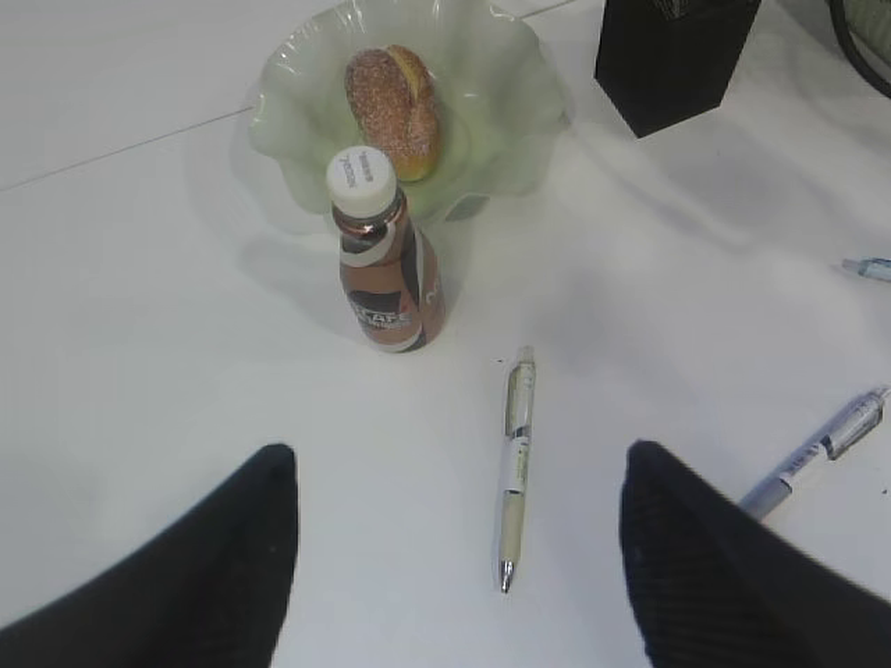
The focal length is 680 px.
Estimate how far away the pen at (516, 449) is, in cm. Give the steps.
Physical span: about 14.8 cm
Opposite edges: (505, 592), (524, 347)
Apparent span = sqrt((524 - 505)^2 + (592 - 347)^2) = 246 px
Depth = focal length * physical span / apparent span = 680 * 14.8 / 246 = 40.9 cm
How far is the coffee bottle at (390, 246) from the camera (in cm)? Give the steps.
Physical span: about 4.8 cm
Opposite edges: (339, 256), (426, 240)
Apparent span = sqrt((426 - 339)^2 + (256 - 240)^2) = 88 px
Depth = focal length * physical span / apparent span = 680 * 4.8 / 88 = 37.1 cm
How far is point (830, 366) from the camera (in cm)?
43.0
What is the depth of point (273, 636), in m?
0.11
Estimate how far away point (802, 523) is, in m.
0.39
